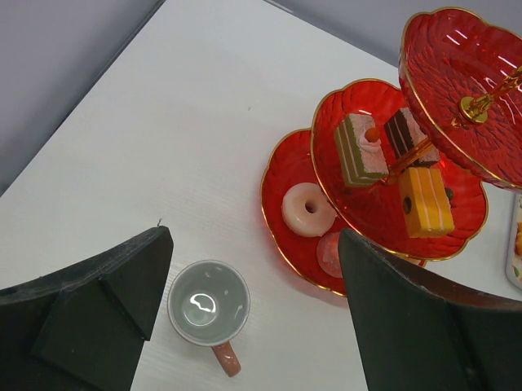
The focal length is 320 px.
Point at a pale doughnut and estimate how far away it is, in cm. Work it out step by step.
Pixel: (308, 215)
Endpoints: (291, 187), (321, 234)
Apparent size = √((321 − 291)² + (234 − 187)²) = 56 px
Real size ≈ 6.9 cm
Depth = focal length × real size ÷ apparent size = 320 × 6.9 ÷ 56 = 39.4 cm
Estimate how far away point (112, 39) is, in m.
0.46
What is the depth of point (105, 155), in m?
0.39
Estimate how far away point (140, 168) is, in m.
0.39
